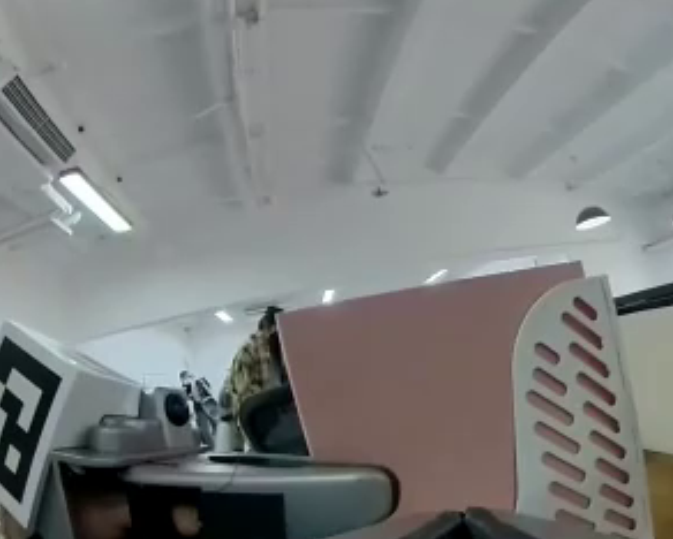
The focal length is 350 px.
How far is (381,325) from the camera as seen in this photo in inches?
8.53

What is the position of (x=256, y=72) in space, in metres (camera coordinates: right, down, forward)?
(-0.692, -1.541, 2.796)

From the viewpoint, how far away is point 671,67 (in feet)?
8.105

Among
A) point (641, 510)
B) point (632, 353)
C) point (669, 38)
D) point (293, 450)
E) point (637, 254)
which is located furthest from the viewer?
point (637, 254)

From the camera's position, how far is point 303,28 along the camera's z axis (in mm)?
2641

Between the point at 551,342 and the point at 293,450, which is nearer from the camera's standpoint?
the point at 551,342

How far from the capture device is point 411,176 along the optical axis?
4851mm

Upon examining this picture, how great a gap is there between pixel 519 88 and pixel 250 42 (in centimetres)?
268.8

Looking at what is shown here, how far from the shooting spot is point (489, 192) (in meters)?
4.880

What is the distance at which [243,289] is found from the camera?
181.07 inches

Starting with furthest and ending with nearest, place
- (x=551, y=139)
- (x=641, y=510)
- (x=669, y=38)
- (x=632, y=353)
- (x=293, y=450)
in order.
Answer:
(x=551, y=139), (x=669, y=38), (x=293, y=450), (x=632, y=353), (x=641, y=510)

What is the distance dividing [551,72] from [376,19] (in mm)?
1938

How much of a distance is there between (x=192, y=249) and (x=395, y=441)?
484.8 centimetres

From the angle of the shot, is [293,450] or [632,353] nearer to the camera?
[632,353]

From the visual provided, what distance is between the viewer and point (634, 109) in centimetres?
318.7

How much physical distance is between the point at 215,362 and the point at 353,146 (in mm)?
3707

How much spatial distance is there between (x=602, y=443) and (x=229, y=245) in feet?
15.687

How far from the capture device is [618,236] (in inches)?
188.76

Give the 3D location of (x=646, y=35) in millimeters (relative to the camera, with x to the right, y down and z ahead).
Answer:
(2730, -2571, 2315)

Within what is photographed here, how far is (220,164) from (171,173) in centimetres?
52.0

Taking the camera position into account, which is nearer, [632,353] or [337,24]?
[632,353]

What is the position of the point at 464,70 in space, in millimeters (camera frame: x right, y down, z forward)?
(1137, -2073, 3241)

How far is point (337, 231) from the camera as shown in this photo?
4.739 meters
